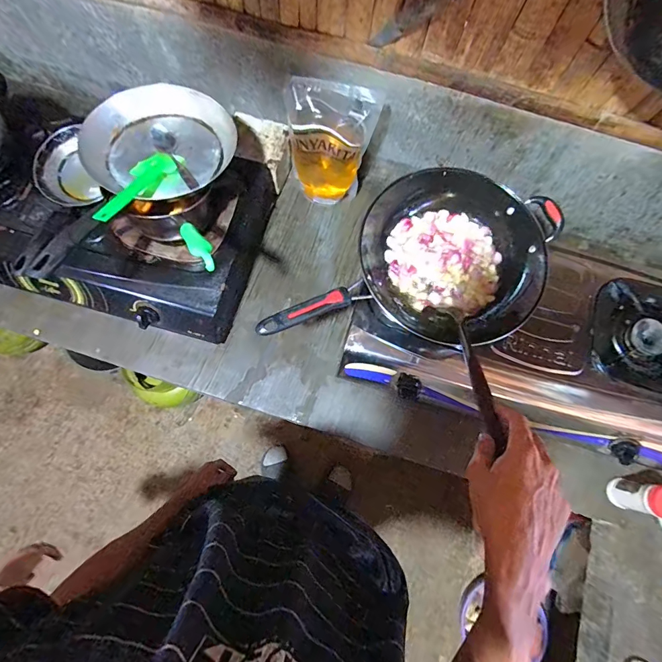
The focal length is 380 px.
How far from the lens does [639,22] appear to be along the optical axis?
0.425 metres

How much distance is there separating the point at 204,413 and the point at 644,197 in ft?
4.493

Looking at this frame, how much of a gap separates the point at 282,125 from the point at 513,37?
0.451m

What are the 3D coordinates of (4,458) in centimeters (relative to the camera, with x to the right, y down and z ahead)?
(-108.1, 42.3, 125.3)

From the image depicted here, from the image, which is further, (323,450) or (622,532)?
(323,450)

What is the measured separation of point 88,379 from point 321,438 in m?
0.876

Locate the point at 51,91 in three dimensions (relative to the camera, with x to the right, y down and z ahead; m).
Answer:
(-0.667, -0.571, 0.903)

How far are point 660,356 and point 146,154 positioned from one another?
98.9 cm

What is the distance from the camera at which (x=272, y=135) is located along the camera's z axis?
2.644 feet

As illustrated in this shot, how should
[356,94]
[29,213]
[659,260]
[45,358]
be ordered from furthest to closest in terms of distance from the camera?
[45,358] → [659,260] → [29,213] → [356,94]

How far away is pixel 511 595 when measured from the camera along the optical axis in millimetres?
294

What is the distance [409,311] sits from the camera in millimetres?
666

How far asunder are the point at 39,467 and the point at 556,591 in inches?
67.02

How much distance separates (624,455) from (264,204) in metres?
0.856

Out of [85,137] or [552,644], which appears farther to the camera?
[552,644]

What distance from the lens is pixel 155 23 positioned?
2.167ft

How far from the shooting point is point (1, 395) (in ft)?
4.358

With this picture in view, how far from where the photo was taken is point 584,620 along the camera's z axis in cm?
74.0

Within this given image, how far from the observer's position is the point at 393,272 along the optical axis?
682mm

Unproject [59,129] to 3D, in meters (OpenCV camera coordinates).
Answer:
(-0.524, -0.388, 0.730)

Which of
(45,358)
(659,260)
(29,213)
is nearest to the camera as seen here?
(29,213)

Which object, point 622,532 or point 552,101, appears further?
point 622,532

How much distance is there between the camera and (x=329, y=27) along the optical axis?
59.8 centimetres
